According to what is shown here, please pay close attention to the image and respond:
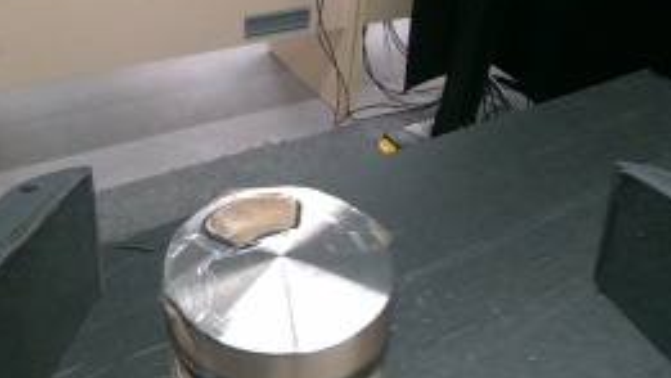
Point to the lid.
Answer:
(278,276)

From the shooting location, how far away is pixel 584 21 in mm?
1362

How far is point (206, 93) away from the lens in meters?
2.08

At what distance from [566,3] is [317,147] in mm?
825

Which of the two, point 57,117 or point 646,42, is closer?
point 646,42

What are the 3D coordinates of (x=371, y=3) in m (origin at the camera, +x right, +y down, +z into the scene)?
(0.114, -0.599, 1.791)

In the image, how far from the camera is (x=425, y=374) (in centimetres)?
25.2

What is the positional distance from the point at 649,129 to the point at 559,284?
202mm

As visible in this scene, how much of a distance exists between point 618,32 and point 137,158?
1367 mm

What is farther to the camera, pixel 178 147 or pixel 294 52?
pixel 294 52

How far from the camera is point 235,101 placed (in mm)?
2052

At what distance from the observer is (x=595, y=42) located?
4.432ft

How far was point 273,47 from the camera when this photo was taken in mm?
2309

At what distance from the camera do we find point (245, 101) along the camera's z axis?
6.747 feet

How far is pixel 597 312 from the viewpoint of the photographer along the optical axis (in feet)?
0.94

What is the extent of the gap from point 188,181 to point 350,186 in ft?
4.48

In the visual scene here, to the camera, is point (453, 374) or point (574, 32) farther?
point (574, 32)

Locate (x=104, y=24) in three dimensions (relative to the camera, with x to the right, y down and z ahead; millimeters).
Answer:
(-608, -432, 1400)
